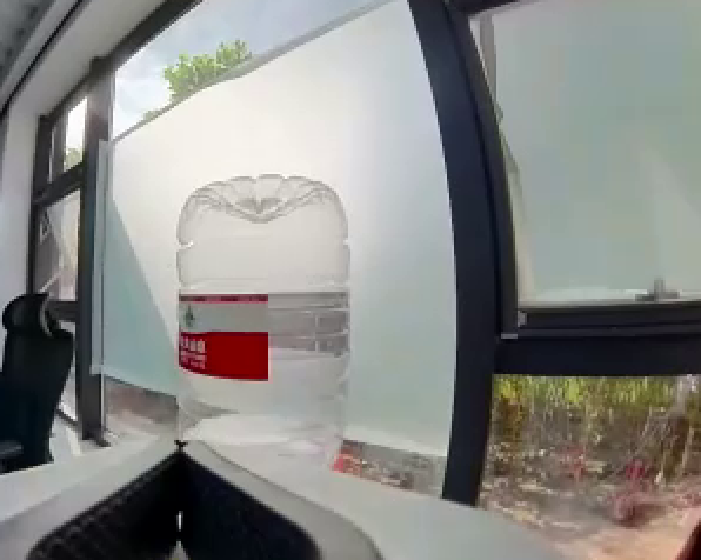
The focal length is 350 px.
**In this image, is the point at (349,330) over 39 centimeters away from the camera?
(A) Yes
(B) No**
(A)

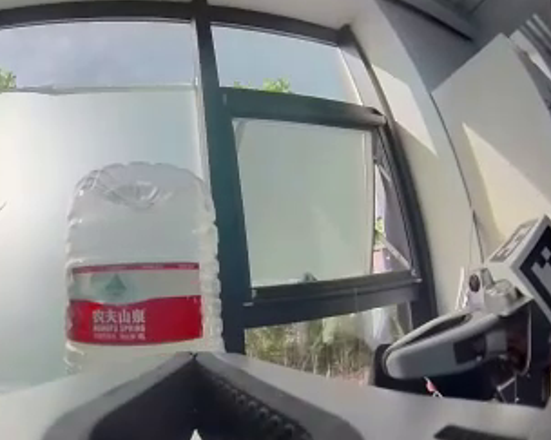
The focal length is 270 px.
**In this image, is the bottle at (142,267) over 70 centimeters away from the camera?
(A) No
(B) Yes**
(A)

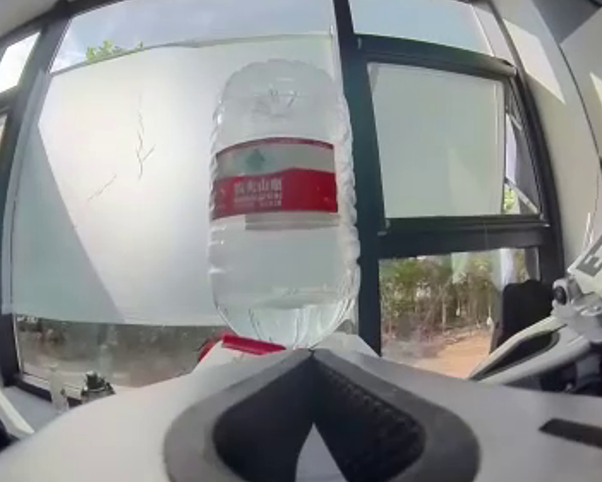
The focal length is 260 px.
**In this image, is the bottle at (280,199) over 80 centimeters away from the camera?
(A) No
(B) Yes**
(A)

